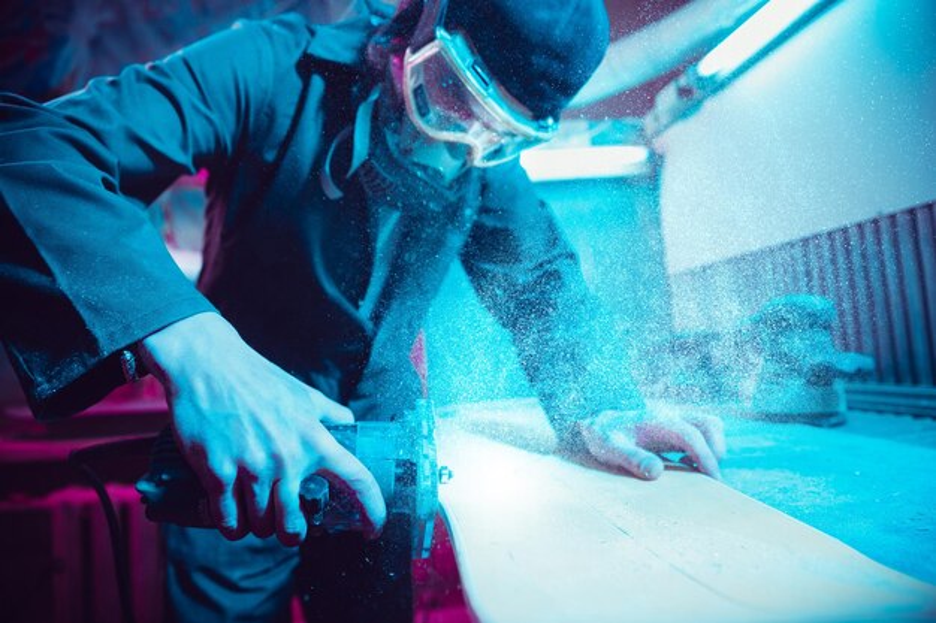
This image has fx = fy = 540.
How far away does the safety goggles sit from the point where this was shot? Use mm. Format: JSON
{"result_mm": 548}
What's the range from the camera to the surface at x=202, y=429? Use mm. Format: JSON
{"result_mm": 375}
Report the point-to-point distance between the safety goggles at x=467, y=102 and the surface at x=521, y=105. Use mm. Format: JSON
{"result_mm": 56}
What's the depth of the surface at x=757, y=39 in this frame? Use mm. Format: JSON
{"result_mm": 489}
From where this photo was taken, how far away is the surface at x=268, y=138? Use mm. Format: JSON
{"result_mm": 595}
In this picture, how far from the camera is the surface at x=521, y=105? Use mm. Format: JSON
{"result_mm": 534}
